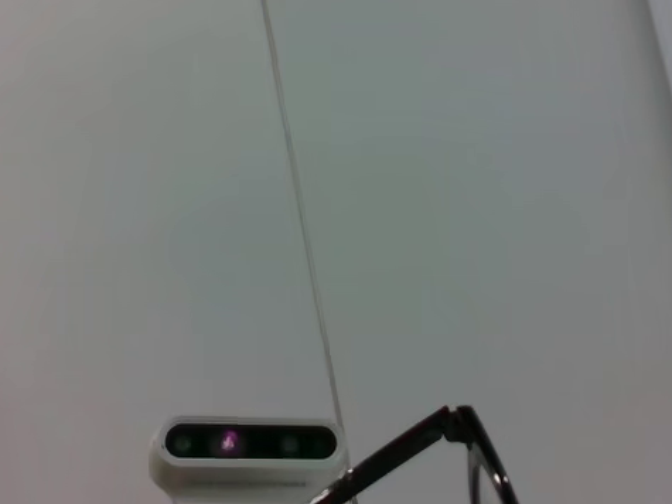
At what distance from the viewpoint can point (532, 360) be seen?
80.1 cm

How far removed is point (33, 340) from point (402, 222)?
36.0 centimetres

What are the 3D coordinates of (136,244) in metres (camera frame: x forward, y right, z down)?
(0.808, -0.188, -0.007)

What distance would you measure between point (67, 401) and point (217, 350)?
14.4 cm

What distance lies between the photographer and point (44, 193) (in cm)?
81.2

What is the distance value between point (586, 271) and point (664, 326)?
3.40 inches

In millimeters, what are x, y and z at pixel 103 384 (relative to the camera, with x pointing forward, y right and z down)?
(798, -214, 122)

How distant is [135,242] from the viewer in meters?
0.809

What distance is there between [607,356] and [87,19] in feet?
1.928

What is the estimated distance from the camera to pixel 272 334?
0.801 metres

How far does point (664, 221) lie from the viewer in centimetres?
80.9

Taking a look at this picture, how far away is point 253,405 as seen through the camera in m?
0.796

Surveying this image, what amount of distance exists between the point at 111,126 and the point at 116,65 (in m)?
0.060

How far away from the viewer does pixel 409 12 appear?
2.705 feet

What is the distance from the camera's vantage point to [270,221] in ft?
2.657

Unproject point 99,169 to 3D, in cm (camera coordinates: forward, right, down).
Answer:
(81.4, -22.4, -7.9)

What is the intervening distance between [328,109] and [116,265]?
249mm

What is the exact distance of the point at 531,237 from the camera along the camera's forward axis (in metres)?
0.808
